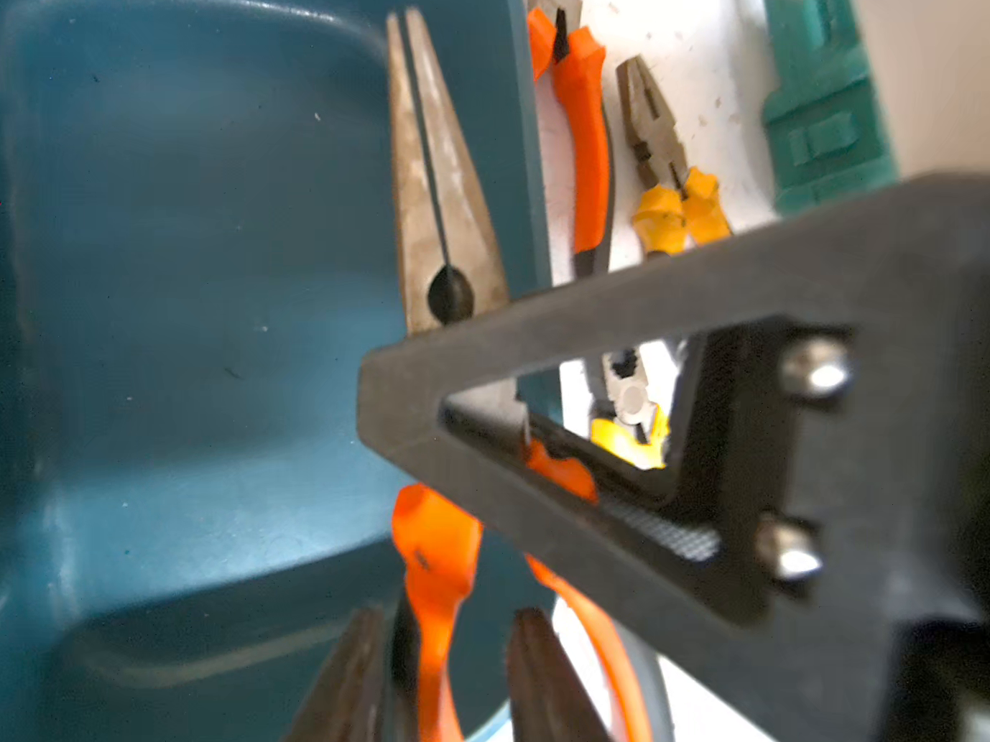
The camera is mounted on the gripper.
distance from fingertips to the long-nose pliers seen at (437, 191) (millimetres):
79
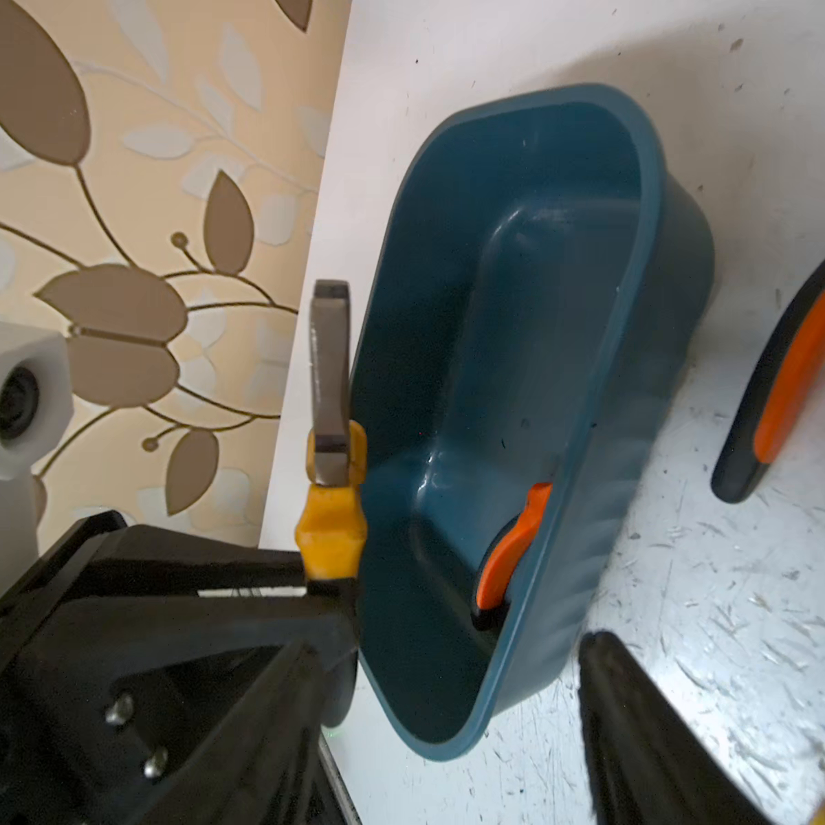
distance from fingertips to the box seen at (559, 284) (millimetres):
178
